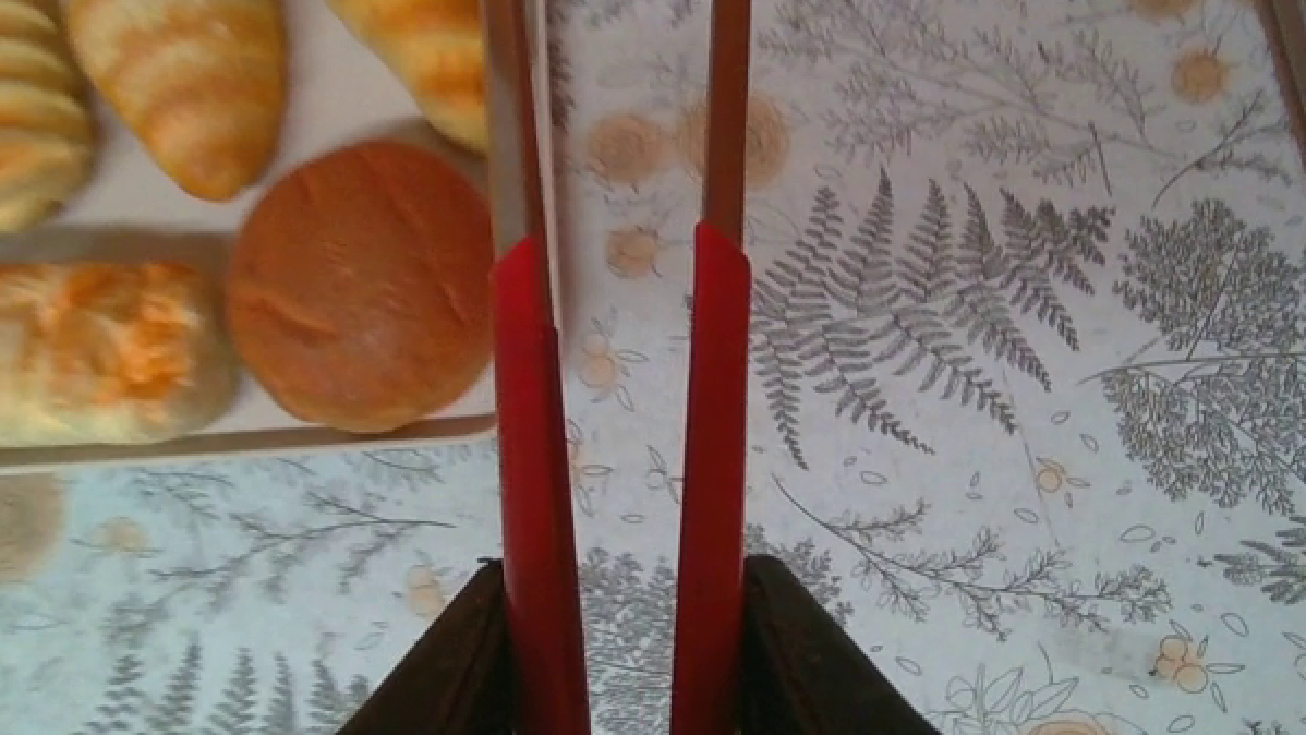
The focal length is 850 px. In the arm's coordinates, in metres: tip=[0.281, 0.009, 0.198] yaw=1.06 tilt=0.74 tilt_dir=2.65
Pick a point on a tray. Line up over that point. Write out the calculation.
Tray: at (240, 446)
Going straight down, the gripper lands at: (635, 567)
Error right in the image ~ -0.132 m
Error up in the image ~ 0.041 m
Image right, in the arm's axes = (cos(yaw), sin(yaw)) = (cos(1.06), sin(1.06)) = (0.489, 0.872)
Image up, in the arm's axes = (-sin(yaw), cos(yaw)) = (-0.872, 0.489)
Move = error right * image right + error up * image up = -0.132 * (0.489, 0.872) + 0.041 * (-0.872, 0.489) = (-0.100, -0.095) m
Target = tip + move = (0.281, 0.009) + (-0.100, -0.095) = (0.181, -0.086) m
Distance to move = sqrt((-0.100)**2 + (-0.095)**2) = 0.138 m
Lined up already (within 0.02 m)? 0.138 >= 0.02, so no
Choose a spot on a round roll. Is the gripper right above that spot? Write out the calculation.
Round roll: at (358, 282)
Going straight down, the gripper lands at: (635, 567)
Error right in the image ~ -0.080 m
Error up in the image ~ 0.083 m
Image right, in the arm's axes = (cos(yaw), sin(yaw)) = (cos(1.06), sin(1.06)) = (0.489, 0.872)
Image up, in the arm's axes = (-sin(yaw), cos(yaw)) = (-0.872, 0.489)
Move = error right * image right + error up * image up = -0.080 * (0.489, 0.872) + 0.083 * (-0.872, 0.489) = (-0.111, -0.029) m
Target = tip + move = (0.281, 0.009) + (-0.111, -0.029) = (0.170, -0.020) m
Distance to move = sqrt((-0.111)**2 + (-0.029)**2) = 0.115 m
Lined up (within 0.02 m)? 0.115 >= 0.02, so no
